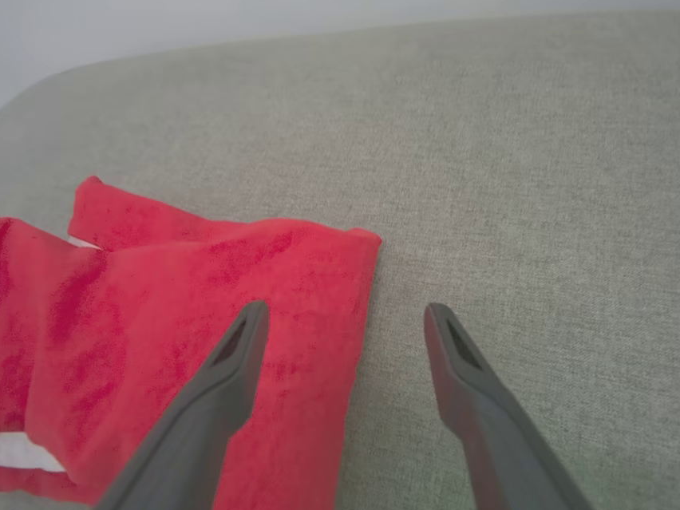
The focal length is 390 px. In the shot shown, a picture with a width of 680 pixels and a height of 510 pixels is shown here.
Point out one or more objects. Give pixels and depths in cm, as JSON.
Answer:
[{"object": "garment", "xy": [151, 318], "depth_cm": 17.5}]

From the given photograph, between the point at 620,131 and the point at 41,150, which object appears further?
the point at 41,150

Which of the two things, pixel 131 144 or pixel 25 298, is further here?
pixel 131 144

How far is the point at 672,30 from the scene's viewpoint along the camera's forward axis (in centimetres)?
25.2

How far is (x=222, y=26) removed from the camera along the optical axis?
0.576 m

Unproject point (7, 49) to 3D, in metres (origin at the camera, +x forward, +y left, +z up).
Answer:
(0.778, 0.686, 0.423)

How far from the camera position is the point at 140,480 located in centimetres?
6.0

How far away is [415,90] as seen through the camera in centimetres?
27.2

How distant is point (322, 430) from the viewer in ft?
0.474

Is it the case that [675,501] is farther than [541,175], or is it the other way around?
[541,175]

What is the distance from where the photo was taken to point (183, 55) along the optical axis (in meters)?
0.450

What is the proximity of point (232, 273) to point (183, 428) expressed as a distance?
112 mm

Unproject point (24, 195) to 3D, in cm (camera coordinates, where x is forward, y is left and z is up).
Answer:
(35.3, 28.8, 5.5)

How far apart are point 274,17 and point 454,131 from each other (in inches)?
16.89

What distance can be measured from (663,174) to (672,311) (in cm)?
7.4

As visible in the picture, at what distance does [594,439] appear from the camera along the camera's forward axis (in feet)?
0.468

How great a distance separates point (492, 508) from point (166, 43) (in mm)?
747

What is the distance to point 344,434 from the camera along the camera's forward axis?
0.553 ft
